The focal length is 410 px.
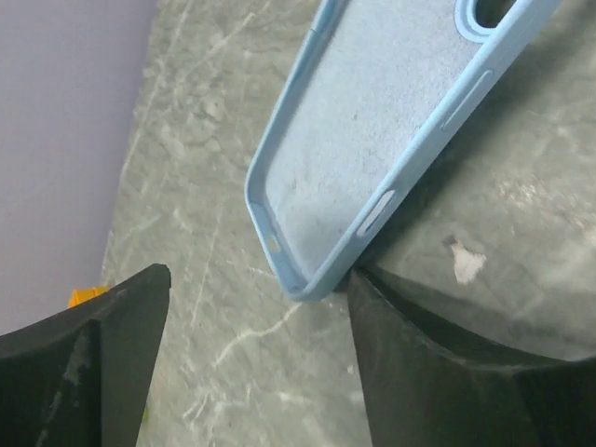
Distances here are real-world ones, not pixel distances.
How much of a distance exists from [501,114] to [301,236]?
82 millimetres

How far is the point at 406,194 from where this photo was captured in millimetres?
126

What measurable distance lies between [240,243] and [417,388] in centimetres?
14.8

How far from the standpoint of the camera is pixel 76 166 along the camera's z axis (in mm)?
378

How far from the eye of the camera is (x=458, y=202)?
0.413 feet

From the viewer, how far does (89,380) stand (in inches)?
3.23

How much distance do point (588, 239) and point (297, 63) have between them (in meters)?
0.114

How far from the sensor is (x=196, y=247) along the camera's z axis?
250 mm

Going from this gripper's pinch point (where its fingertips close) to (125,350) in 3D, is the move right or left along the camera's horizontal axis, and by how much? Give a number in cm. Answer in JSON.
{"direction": "left", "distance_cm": 2.9}

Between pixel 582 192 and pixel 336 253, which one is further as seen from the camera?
pixel 336 253

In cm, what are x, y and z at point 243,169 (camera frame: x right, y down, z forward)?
(-2.9, -2.9, 21.5)

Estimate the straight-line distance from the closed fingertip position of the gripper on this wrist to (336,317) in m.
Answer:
0.037

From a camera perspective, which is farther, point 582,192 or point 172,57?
point 172,57

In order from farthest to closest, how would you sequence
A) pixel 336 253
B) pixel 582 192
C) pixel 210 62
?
pixel 210 62, pixel 336 253, pixel 582 192

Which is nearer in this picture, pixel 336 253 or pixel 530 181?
pixel 530 181

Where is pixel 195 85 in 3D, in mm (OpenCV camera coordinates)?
(-68, -92, 263)

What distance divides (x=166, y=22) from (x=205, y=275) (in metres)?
0.204

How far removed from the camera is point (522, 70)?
0.114 m

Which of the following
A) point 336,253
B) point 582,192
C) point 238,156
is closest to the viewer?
point 582,192

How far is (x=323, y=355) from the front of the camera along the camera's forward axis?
0.164 m

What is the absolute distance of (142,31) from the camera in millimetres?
357

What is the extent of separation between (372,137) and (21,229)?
37.7cm

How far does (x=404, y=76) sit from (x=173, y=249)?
0.651 feet

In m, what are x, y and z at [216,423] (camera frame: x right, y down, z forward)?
(-0.046, 0.111, 0.222)

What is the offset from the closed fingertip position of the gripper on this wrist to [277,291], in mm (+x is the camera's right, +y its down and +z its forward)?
(6, 14, 40)

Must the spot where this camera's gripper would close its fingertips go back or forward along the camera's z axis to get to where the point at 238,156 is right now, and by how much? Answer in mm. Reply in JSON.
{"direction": "forward", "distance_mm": 70}

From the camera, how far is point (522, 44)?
0.102 m
